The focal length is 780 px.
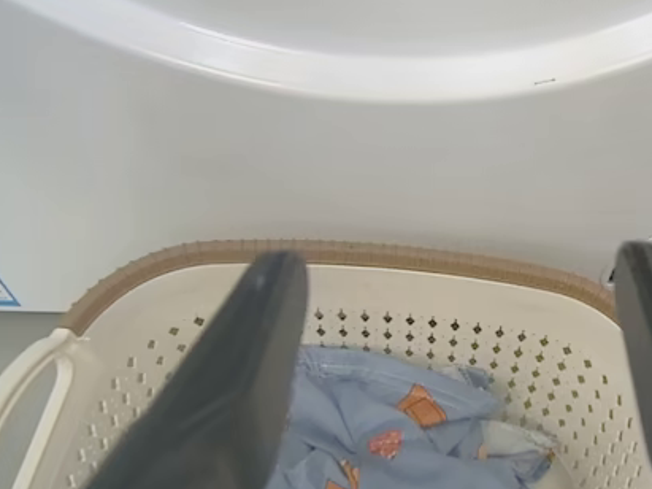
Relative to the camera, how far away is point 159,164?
1.279ft

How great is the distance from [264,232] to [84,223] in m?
0.090

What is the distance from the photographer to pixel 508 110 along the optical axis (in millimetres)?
340

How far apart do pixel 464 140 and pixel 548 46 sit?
0.195 ft

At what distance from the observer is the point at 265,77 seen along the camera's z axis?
1.122ft

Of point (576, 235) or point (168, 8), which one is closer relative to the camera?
point (168, 8)

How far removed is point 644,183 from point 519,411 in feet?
0.503

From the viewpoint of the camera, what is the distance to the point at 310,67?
0.343 metres

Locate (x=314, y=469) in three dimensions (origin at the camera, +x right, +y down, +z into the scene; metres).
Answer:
(-0.003, 0.105, 0.398)

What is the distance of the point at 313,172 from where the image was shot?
1.269ft

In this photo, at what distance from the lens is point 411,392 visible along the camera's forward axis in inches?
16.84

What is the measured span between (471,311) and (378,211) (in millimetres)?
72

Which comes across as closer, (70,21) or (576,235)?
(70,21)

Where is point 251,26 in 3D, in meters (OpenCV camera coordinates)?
(-0.031, -0.091, 0.334)

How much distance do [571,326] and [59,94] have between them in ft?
0.856

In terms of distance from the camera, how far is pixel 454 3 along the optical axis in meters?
0.316

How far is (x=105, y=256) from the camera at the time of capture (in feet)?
1.521

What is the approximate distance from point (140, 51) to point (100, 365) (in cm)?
15.3

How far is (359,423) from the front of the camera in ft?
1.381

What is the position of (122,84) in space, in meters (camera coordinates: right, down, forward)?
(-0.084, -0.067, 0.348)
